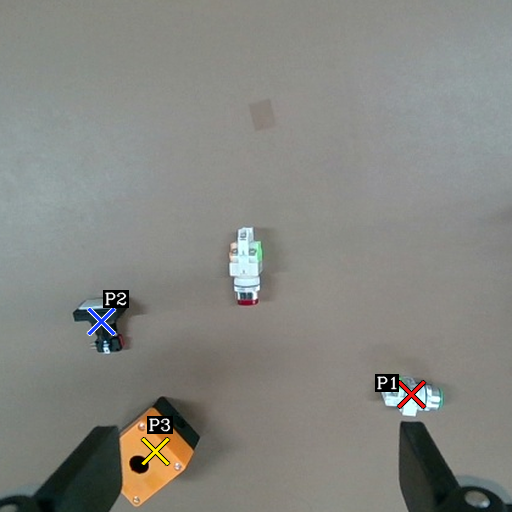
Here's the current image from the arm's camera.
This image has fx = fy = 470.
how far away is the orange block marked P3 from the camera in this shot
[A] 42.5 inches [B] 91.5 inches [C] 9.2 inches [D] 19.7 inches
[D]
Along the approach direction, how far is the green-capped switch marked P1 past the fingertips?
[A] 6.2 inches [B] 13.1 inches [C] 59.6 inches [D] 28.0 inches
[B]
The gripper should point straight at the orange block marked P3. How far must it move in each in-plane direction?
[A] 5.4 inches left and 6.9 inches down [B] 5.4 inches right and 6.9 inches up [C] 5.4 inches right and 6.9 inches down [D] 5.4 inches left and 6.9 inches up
[A]
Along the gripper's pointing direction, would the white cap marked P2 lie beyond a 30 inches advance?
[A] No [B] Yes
[A]
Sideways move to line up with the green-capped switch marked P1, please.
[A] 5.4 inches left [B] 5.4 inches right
[B]
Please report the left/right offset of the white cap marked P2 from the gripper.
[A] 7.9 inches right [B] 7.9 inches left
[B]
